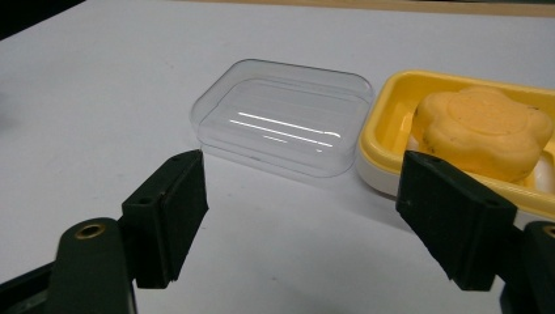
Input: Find the distance between the spot at pixel <280, 77> and the soap dish at <385, 114>. No need to be exact.
Output: roughly 13 centimetres
Input: The spot at pixel <170, 240> to the lid at <282, 114>, how far? No need to be exact.
Output: roughly 18 centimetres
Input: How far is the spot at pixel <443, 83> away from the spot at pixel <25, 35>? No need to be exact.
Output: roughly 56 centimetres
Input: Next: depth of the lid at <282, 114> minus depth of the soap dish at <385, 114>. No need to be exact.
Output: roughly 6 centimetres
